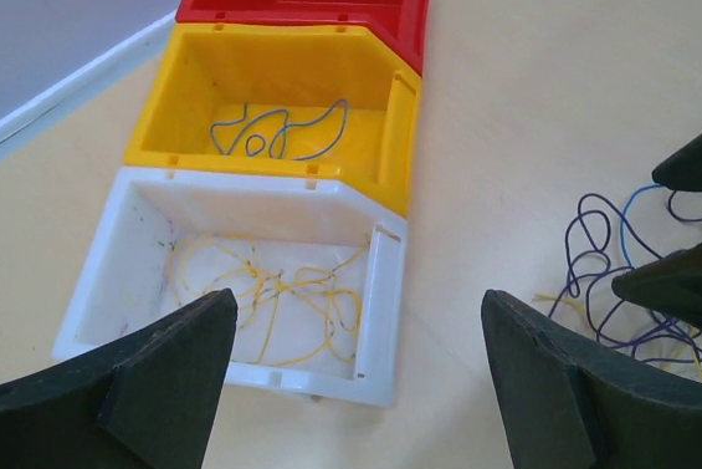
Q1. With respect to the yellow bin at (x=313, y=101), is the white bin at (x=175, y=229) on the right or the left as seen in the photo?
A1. left

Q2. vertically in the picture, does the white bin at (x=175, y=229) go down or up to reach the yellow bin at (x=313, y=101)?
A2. up

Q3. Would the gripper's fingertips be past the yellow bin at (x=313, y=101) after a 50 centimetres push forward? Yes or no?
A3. yes

